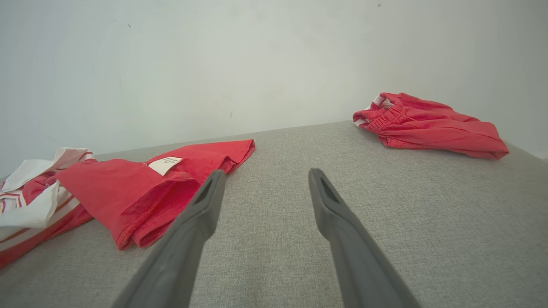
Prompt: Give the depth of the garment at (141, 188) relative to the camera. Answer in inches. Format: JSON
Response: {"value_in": 8.5}

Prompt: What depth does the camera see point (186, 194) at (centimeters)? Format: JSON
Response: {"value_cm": 22.4}

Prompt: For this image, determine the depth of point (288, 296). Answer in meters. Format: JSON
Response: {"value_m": 0.151}

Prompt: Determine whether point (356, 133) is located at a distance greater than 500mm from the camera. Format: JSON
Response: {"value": false}

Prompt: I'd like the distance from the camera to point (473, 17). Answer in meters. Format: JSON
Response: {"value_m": 0.454}

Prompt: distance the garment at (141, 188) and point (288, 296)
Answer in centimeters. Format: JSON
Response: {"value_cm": 17.9}

